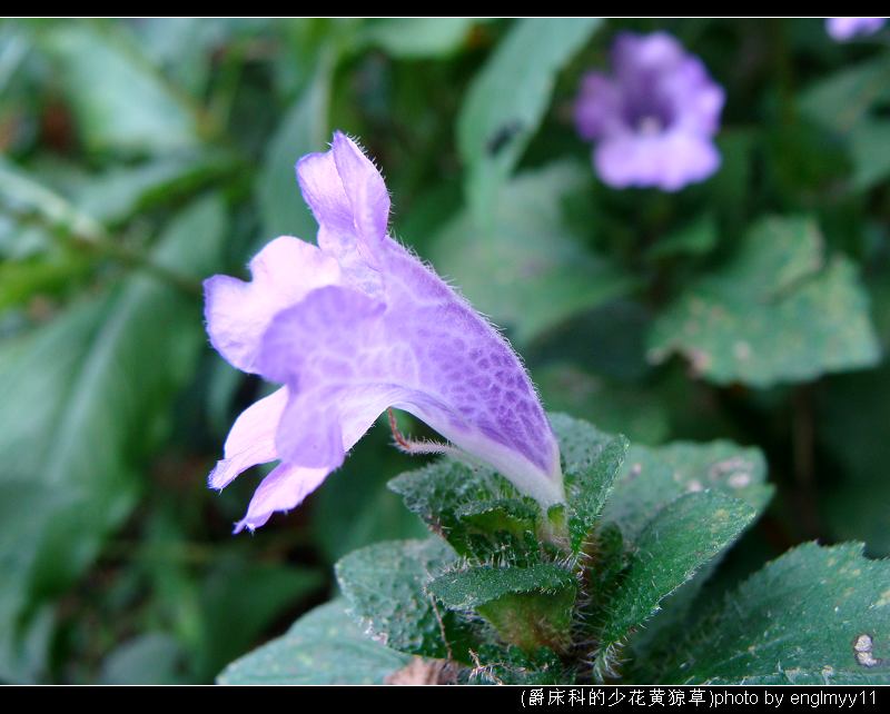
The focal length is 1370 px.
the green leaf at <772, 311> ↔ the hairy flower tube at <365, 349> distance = 13 centimetres
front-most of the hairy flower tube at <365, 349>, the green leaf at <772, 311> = the hairy flower tube
